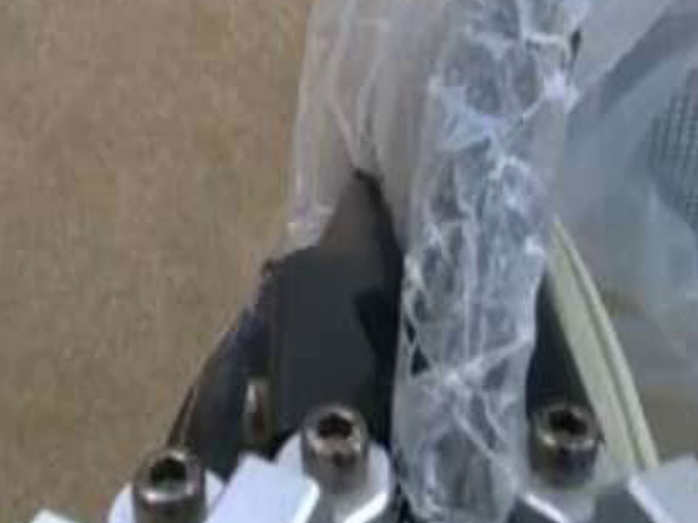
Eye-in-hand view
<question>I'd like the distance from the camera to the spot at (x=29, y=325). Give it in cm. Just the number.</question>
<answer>47.2</answer>
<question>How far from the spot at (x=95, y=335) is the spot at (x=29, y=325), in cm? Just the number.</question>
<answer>3.7</answer>
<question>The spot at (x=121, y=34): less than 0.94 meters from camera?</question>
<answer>yes</answer>
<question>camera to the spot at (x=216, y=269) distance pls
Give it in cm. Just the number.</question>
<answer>52.6</answer>
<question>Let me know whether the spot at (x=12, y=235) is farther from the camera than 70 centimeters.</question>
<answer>no</answer>
